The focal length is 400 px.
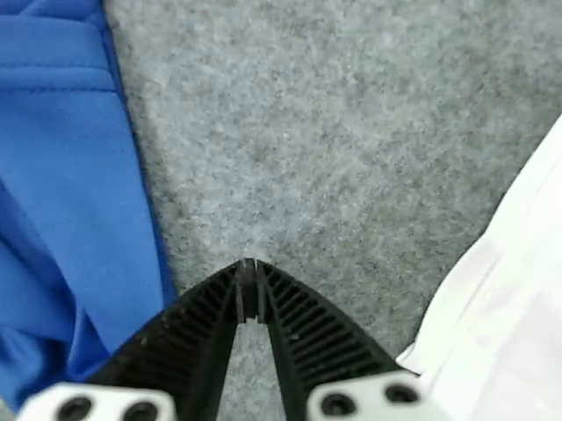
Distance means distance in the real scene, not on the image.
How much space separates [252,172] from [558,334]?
4.69 inches

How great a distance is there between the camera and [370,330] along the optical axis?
0.139 meters

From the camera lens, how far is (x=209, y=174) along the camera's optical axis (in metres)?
0.131

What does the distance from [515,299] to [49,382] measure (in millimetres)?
157

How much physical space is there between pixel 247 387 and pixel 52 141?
4.13 inches

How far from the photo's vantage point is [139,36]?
123 millimetres

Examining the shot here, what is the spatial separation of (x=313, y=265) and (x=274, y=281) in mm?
23

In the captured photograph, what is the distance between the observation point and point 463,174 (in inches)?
5.08

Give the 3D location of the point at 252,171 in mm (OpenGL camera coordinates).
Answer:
(-6, 11, -130)

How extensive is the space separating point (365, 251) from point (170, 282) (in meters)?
0.067

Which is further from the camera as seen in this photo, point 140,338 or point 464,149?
point 464,149

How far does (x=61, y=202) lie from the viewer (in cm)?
12.5

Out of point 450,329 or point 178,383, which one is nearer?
point 178,383

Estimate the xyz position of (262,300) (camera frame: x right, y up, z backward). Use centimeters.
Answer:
(-0.2, -2.7, -11.2)

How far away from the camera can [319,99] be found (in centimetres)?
12.5

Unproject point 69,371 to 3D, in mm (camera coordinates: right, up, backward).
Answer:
(-65, -53, -129)

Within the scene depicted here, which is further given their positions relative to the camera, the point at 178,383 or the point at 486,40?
the point at 486,40

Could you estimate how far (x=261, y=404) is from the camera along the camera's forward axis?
0.473ft

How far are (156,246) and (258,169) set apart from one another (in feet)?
0.135

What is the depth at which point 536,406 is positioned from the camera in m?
0.143

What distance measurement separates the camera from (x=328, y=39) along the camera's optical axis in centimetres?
12.2
